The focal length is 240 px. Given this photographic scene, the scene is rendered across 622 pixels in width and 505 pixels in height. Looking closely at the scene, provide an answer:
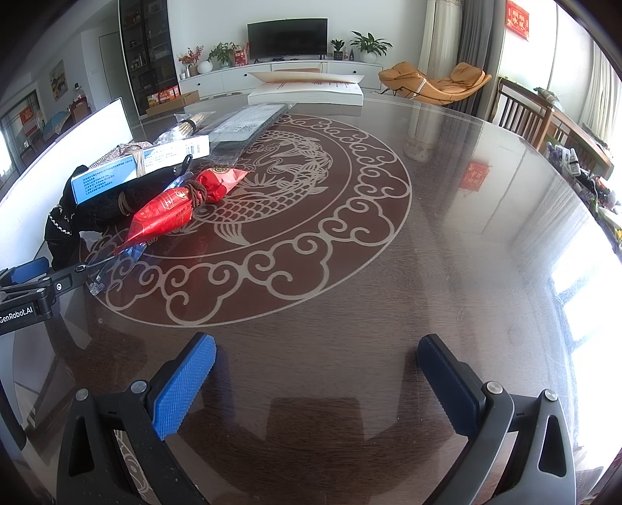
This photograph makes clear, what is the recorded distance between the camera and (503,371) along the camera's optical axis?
9.6 centimetres

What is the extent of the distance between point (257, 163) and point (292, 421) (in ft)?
0.700

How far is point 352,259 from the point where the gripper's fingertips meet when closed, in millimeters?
48

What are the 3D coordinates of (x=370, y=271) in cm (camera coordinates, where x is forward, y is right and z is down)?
(13.7, 3.2, 0.3)

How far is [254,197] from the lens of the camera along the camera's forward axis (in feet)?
0.586

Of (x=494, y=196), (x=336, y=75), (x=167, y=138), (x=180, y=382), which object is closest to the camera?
(x=180, y=382)

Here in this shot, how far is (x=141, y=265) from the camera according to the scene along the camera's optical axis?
0.141m

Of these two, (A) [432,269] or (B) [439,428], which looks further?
(A) [432,269]

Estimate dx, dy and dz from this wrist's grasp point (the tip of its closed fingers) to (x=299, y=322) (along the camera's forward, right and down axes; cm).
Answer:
(-1.0, -0.9, -0.8)

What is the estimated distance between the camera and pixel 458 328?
11.4 centimetres

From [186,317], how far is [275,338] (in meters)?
0.054

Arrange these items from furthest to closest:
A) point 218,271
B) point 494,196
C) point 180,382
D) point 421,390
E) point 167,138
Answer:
1. point 167,138
2. point 494,196
3. point 218,271
4. point 421,390
5. point 180,382

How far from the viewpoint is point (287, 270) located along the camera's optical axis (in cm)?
13.8

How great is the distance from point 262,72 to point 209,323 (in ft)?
1.501

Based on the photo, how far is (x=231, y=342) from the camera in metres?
0.112

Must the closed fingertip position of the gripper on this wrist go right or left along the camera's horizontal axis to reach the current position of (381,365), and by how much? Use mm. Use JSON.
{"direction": "right", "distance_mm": 31}

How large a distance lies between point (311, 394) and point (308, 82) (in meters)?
0.490

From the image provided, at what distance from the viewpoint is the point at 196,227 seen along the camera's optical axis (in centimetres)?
16.0

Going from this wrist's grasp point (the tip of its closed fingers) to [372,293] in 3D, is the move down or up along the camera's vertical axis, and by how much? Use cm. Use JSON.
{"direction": "up", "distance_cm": 2.2}

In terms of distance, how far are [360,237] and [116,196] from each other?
205 mm

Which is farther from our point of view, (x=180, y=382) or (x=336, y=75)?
(x=336, y=75)

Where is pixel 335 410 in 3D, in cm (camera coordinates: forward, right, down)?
(9.3, 0.9, 6.4)

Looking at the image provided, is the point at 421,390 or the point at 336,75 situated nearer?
the point at 421,390

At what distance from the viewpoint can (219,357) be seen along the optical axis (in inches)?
4.21

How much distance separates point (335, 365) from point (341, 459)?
1.82 inches

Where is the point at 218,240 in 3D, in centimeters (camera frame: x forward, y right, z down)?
(15.3, -6.6, -1.8)

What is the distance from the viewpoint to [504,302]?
12.2 centimetres
